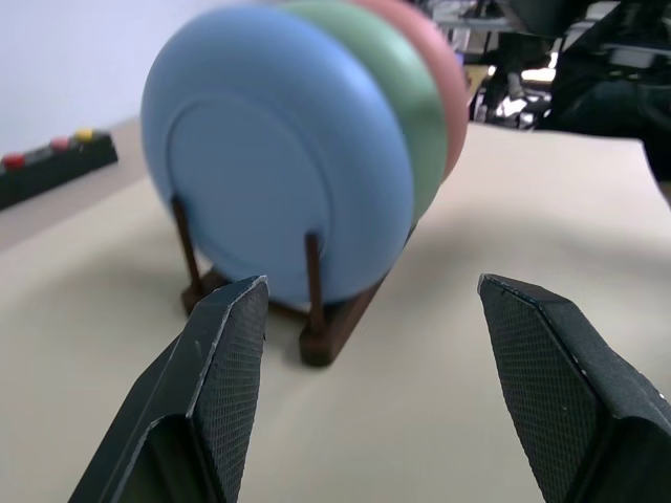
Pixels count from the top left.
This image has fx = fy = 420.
Q: How far does the camera sit from the blue plate at pixel column 278, row 167 (mm)? Use a full sentence.
A: The distance from the camera to the blue plate at pixel column 278, row 167 is 211 millimetres.
Q: How far does the camera sit from the surface at column 340, row 111 (mm)? Use a full sentence.
A: The distance from the camera to the surface at column 340, row 111 is 189 millimetres.
Q: How far does the camera sit from the surface at column 531, row 287 (mm)? Use a full sentence.
A: The distance from the camera to the surface at column 531, row 287 is 87 millimetres.
Q: How far does the camera sit from the surface at column 219, row 368 (mm)? Use a full sentence.
A: The distance from the camera to the surface at column 219, row 368 is 68 millimetres.
Q: How far does the camera sit from the surface at column 456, row 136 (mm)? Use a full sentence.
A: The distance from the camera to the surface at column 456, row 136 is 320 millimetres.
Q: How far does the camera sit from the surface at column 319, row 141 (mm)? Use a full sentence.
A: The distance from the camera to the surface at column 319, row 141 is 194 millimetres.
Q: Quick one: how much further out is the surface at column 314, row 202 than the surface at column 185, row 386 (mm)? Use a full sentence.
A: The surface at column 314, row 202 is more remote from the camera than the surface at column 185, row 386 by 151 millimetres.
Q: distance the surface at column 456, row 136 and the blue plate at pixel column 278, row 167
Measure in mm. Use a full sentence.
A: Measured point to point, the surface at column 456, row 136 and the blue plate at pixel column 278, row 167 are 170 millimetres apart.
